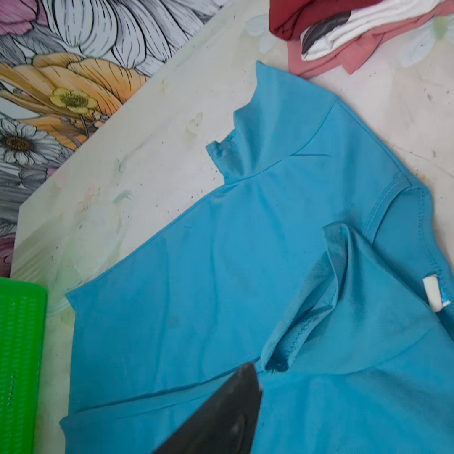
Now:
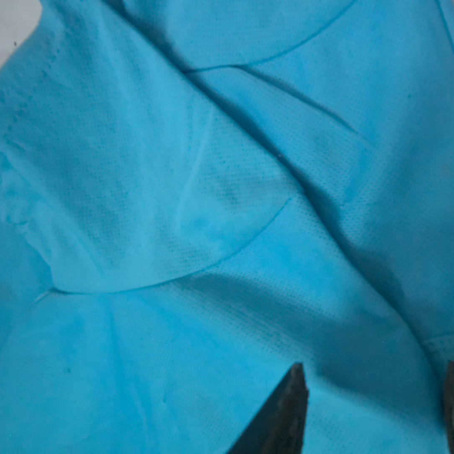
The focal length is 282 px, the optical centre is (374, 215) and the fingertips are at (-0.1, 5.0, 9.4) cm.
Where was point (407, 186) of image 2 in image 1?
[353, 161]
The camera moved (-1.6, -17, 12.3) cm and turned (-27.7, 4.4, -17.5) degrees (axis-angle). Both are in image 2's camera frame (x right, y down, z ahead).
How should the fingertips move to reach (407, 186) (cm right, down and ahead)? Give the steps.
In image 1: (353, 161)
Lens distortion: small
With the camera's turn undone = (353, 161) rotated by (27.7, -4.4, 17.5) degrees = (369, -18)
Shift in y = -18 - 186 = -204 px
Pixels from centre = -18 - 215 = -233 px
Depth = (focal length * move down - pixels from centre * move ahead) / shift = (282 * (-17) - (-233) * 12.3) / (-204) = (-4794 - (-2865.9)) / (-204) = -1928.1 / (-204) = 9.5 cm
Right of the camera = (x - centre x) * depth / focal length = (407 - 374) * 9.5 / 282 = 1.1 cm
Down from the camera = (y - centre y) * depth / focal length = (186 - 215) * 9.5 / 282 = -1.0 cm
From the fingertips = (right, down, depth) - fingertips = (1.1, -1.0, 9.5) - (-0.1, 5.0, 9.4) = (1.2, -6.0, 0.1) cm
If I closed now, would that point be between the fingertips? no
